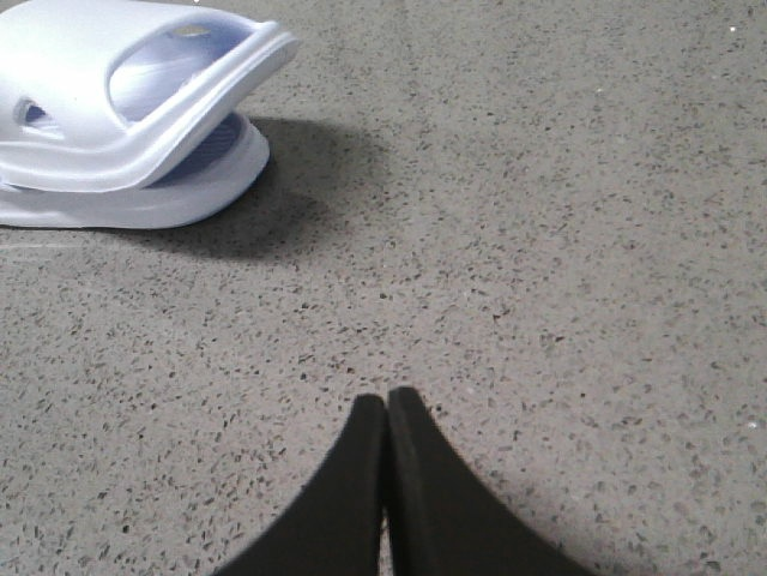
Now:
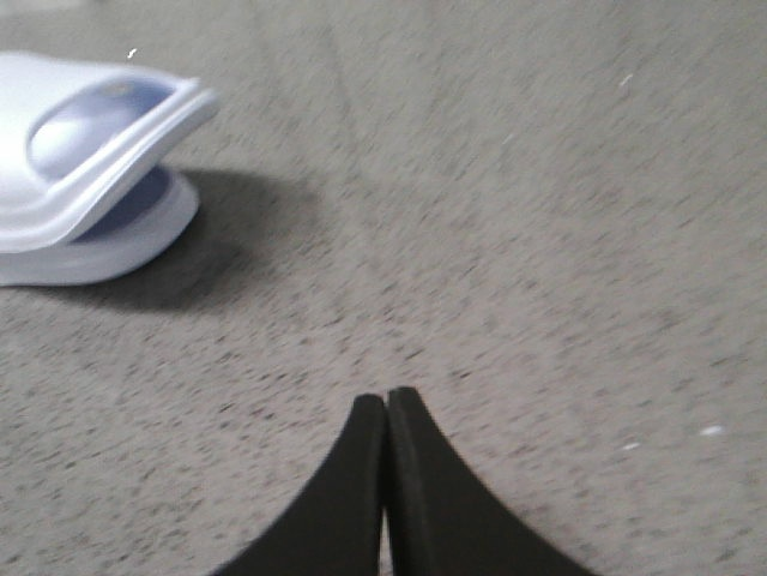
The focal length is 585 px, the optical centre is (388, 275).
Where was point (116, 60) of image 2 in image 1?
[186, 4]
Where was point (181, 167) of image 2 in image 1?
[251, 114]
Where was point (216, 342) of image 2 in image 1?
[293, 292]
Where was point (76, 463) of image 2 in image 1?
[158, 405]
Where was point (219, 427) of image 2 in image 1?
[300, 378]
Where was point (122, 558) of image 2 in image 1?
[208, 502]
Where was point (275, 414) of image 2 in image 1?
[356, 368]
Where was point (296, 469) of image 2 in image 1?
hidden
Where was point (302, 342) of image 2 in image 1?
[382, 296]
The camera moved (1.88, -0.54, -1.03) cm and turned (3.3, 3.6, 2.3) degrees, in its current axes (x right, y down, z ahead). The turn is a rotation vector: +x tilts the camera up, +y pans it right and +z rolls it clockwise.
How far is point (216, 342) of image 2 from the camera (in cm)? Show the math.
Same point in image 1: (293, 292)
Lens distortion: small
Without the rotation = (293, 292) rotated by (-3.3, -3.6, -2.3) degrees = (256, 331)
Shift in x = 256 − 216 = 40 px
Pixels from centre = 256 − 388 = -132 px
Depth = (focal length × move right − pixels from centre × move ahead) ÷ shift = (585 × 1.88 − (-132) × (-1.03)) ÷ 40 = (1099.8 − 135.96) ÷ 40 = 963.84 ÷ 40 = 24.1 cm
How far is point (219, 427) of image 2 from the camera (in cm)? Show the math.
Same point in image 1: (300, 378)
Lens distortion: small
Without the rotation = (300, 378) rotated by (-3.3, -3.6, -2.3) degrees = (266, 419)
Shift in x = 266 − 219 = 47 px
Pixels from centre = 266 − 388 = -122 px
Depth = (focal length × move right − pixels from centre × move ahead) ÷ shift = (585 × 1.88 − (-122) × (-1.03)) ÷ 47 = (1099.8 − 125.66) ÷ 47 = 974.14 ÷ 47 = 20.7 cm
